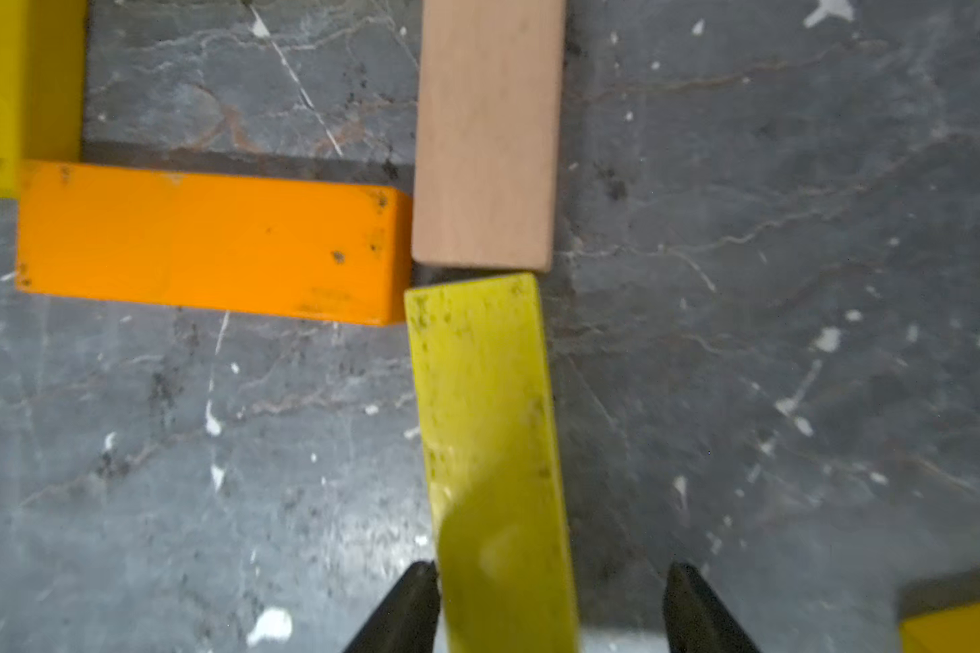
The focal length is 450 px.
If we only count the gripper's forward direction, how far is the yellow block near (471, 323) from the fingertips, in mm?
24 mm

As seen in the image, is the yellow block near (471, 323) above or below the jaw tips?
Above

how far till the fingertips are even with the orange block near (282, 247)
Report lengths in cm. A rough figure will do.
3 cm

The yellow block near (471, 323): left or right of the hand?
Left

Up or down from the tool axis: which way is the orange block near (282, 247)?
Up

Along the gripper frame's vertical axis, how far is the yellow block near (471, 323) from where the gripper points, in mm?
45 mm up

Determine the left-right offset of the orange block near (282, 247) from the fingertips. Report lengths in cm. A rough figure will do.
6 cm left

